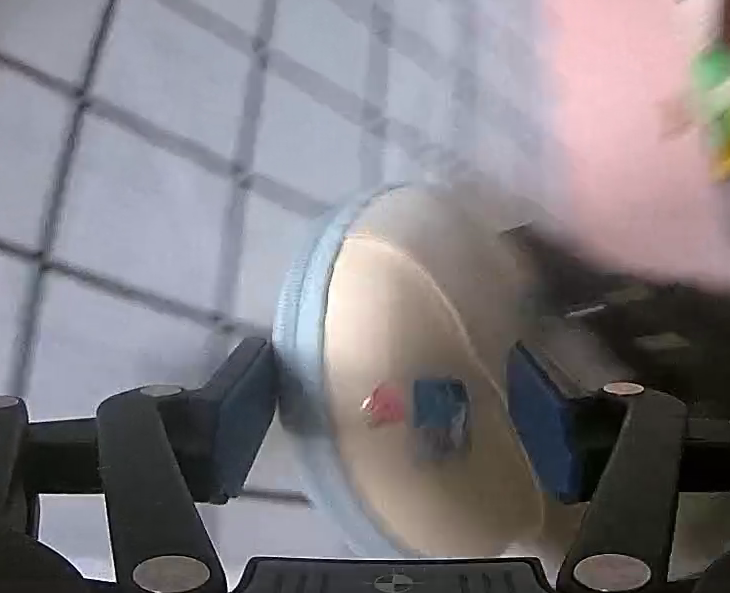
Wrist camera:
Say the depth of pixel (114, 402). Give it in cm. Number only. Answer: 9.7
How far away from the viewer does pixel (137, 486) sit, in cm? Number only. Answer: 7.9
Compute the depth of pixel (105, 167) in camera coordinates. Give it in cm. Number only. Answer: 13.7
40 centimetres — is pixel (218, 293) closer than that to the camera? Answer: yes
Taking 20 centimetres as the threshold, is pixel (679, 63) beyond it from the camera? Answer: yes
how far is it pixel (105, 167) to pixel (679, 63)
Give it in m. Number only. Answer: 0.265
